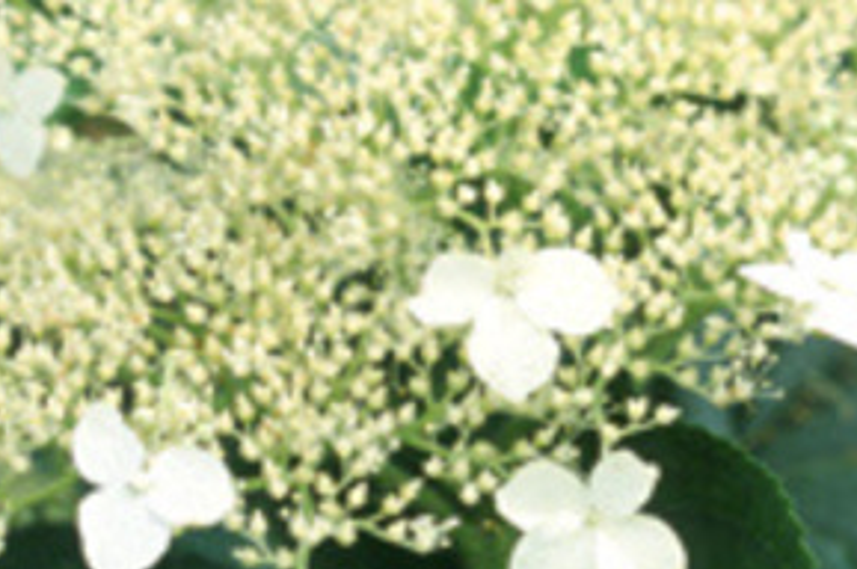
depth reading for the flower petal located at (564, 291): 40.1 centimeters.
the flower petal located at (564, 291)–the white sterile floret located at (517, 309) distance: 0.7 centimeters.
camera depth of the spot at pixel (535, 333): 39.8 centimeters.
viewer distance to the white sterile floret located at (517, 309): 40.0 centimeters.
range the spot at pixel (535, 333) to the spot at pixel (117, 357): 5.5 centimeters.
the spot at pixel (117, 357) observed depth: 40.7 centimeters.
